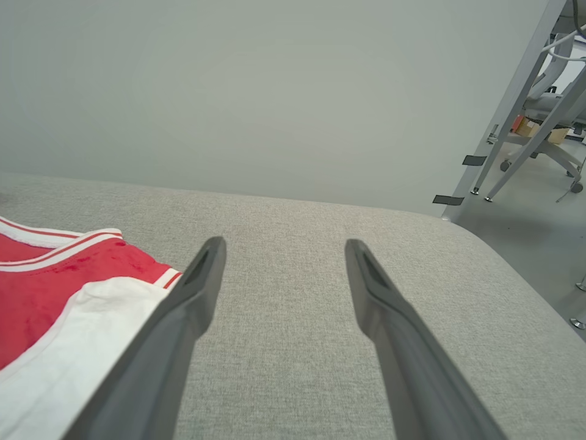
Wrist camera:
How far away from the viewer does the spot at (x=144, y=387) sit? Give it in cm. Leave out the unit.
5.7
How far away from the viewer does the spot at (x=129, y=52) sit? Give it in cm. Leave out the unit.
45.9
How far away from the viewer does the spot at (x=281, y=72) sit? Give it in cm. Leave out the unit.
49.6
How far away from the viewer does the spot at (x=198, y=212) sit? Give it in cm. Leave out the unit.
32.2
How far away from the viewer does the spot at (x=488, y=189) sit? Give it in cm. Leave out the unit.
158.6
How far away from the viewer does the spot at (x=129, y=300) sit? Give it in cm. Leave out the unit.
18.6
